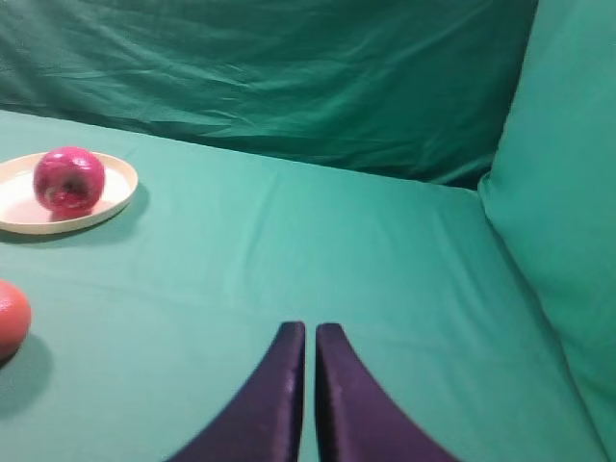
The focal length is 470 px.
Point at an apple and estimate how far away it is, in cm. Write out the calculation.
Pixel: (69, 173)
Opposite edges: (69, 146), (69, 216)
Apparent size = 216 - 146 = 70 px
Physical size: about 7.9 cm
Distance from the camera = focal length * physical size / apparent size = 470 * 7.9 / 70 = 53.0 cm
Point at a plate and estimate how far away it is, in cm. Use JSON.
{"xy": [22, 216], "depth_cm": 54.9}
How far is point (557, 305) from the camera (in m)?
0.460
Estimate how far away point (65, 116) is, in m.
0.820
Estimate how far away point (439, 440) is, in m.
0.367
